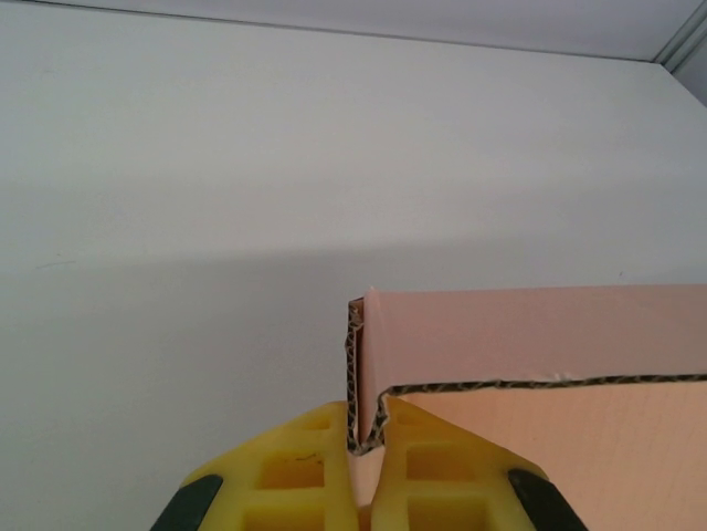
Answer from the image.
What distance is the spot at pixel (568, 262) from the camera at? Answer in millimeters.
343
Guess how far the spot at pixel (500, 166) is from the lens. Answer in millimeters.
395
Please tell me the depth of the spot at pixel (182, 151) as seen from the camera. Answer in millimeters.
307
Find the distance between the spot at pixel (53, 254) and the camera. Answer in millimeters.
239
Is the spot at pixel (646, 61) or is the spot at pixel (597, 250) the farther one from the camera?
spot at pixel (646, 61)
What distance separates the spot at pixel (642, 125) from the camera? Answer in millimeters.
518
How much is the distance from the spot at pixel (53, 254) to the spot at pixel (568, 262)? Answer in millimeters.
355
